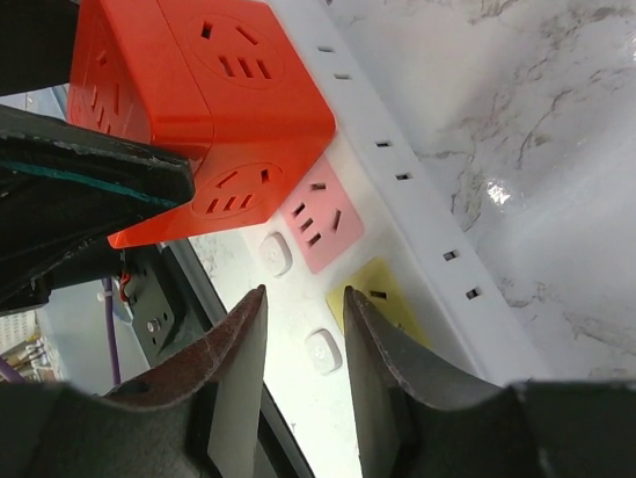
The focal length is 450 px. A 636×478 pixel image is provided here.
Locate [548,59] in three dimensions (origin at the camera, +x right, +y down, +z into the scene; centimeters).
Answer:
(6.3, -4.9, 12.3)

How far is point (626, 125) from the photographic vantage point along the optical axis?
0.369ft

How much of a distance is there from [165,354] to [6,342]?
0.615m

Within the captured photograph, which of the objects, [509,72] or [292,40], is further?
[292,40]

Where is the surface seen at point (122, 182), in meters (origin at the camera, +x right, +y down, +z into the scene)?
(-0.045, -0.013, 0.104)

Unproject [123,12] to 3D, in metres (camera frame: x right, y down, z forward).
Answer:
(-0.050, -0.059, 0.115)

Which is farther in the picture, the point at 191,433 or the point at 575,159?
the point at 575,159

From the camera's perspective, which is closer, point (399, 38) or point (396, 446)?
point (396, 446)

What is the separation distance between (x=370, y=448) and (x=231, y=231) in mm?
180

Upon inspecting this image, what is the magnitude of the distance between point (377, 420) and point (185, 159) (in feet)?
0.247

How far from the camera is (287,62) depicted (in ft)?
0.466

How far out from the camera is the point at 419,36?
150 mm

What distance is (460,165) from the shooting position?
14.8cm

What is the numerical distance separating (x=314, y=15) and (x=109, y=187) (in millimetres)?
107

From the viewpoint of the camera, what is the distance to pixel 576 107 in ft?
0.394

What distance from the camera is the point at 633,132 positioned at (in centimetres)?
11.2

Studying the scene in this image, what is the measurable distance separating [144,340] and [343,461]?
0.726 ft

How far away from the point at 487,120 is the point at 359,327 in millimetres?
75

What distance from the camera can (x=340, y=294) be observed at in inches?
6.19

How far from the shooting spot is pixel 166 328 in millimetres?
334

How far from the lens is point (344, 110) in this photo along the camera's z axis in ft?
0.483

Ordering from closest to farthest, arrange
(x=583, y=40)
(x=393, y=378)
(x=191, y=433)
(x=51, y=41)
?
(x=191, y=433)
(x=393, y=378)
(x=583, y=40)
(x=51, y=41)

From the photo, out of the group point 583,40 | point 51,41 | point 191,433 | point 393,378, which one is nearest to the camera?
point 191,433
